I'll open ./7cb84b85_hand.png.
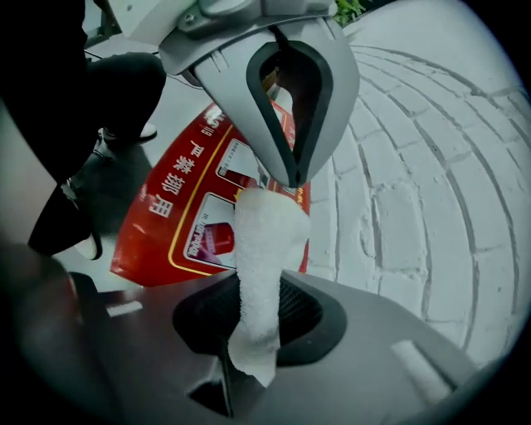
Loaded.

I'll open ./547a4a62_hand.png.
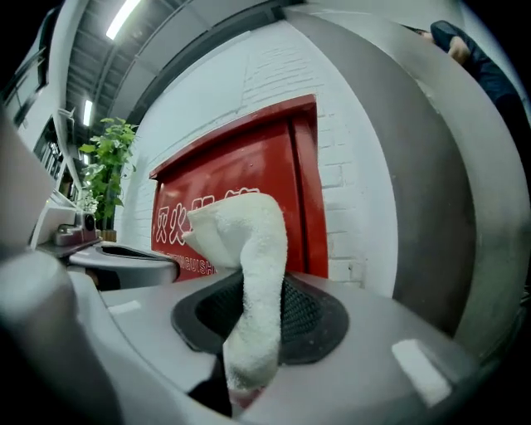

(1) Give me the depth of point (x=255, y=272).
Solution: It's 8.1 centimetres away.
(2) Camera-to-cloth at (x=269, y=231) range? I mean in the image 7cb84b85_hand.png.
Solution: Close to 9.2 centimetres.
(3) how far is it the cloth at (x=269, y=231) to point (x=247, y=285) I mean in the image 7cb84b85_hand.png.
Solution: Looks like 4.2 centimetres.
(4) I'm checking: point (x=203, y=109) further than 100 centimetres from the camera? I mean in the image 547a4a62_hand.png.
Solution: Nope.
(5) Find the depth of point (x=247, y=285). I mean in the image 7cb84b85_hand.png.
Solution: Point (x=247, y=285) sits about 7.9 centimetres away.
